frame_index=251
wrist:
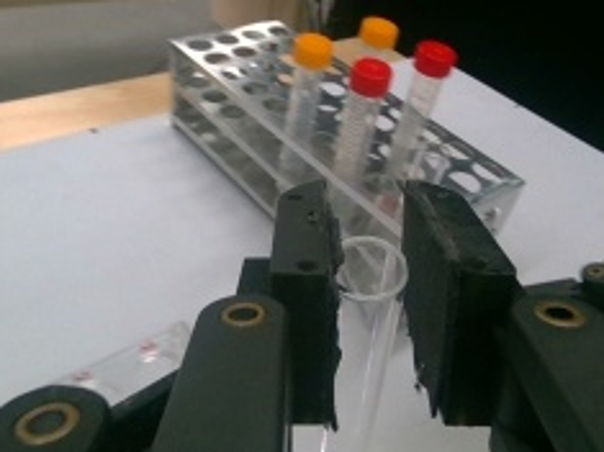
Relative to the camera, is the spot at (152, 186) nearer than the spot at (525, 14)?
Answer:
Yes.
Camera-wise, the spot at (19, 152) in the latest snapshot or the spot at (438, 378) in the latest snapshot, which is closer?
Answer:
The spot at (438, 378) in the latest snapshot.
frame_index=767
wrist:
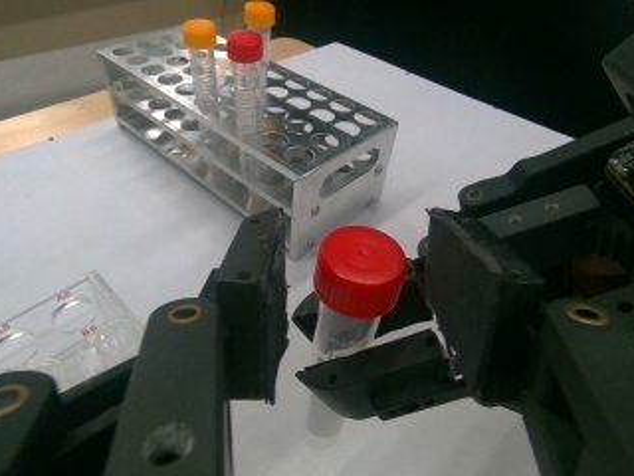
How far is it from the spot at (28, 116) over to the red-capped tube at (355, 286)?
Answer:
49.4 cm.
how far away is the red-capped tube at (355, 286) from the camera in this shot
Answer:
9.3 cm.
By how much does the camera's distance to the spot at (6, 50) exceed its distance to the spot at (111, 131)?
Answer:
84.1 cm.
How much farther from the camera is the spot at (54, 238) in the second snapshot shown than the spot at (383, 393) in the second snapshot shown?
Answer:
18.8 cm.
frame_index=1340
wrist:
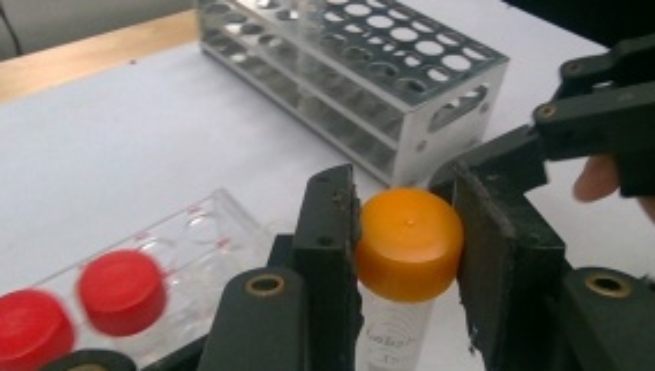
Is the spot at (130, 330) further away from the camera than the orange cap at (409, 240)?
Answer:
Yes.
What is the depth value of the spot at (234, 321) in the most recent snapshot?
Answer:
6.5 cm.
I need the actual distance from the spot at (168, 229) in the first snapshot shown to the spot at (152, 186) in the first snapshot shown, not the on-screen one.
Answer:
4.6 cm.
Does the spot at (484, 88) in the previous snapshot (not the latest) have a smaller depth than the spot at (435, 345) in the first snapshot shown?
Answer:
No.
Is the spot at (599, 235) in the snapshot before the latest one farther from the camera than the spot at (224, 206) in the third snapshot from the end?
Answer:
No.
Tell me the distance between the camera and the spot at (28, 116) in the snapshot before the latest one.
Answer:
44.7 cm.
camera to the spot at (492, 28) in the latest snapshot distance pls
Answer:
53.1 cm.
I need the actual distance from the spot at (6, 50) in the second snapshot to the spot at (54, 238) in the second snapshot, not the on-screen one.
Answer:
131.6 cm.
